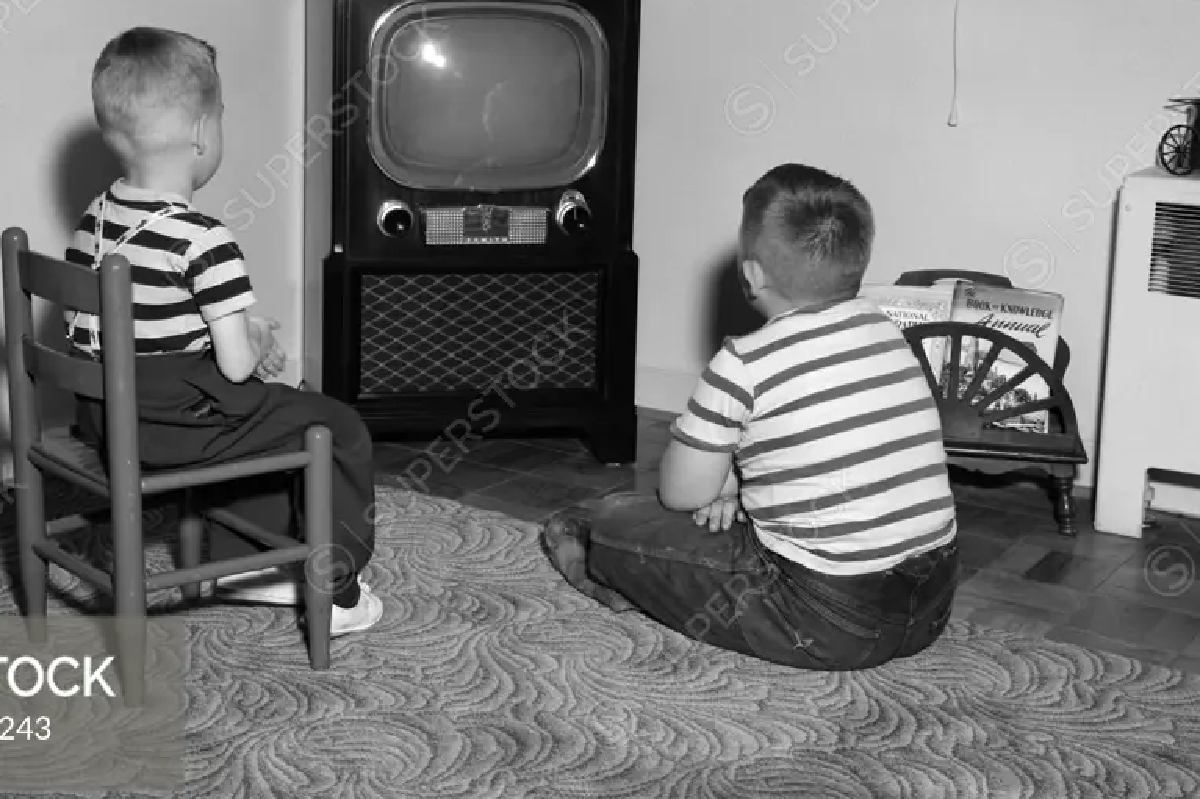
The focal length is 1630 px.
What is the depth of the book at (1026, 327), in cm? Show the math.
Endpoints: (1012, 287), (1011, 428)
True size ≈ 23.5 cm
Size in the image = √((1012 - 1011)² + (428 - 287)²) = 141 px
Depth = focal length × true size / size in the image = 1630 × 23.5 / 141 = 271.7 cm
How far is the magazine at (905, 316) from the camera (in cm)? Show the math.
Endpoints: (937, 285), (937, 381)
True size ≈ 16.2 cm
Size in the image = 381 - 285 = 96 px
Depth = focal length × true size / size in the image = 1630 × 16.2 / 96 = 275.1 cm
